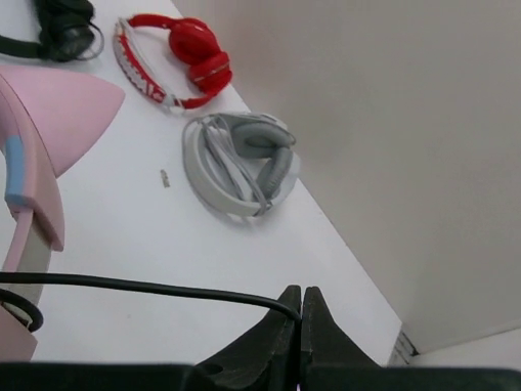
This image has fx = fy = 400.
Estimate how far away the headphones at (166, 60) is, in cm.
66.0
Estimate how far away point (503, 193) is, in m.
0.735
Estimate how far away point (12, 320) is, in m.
0.114
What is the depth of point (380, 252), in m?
0.899
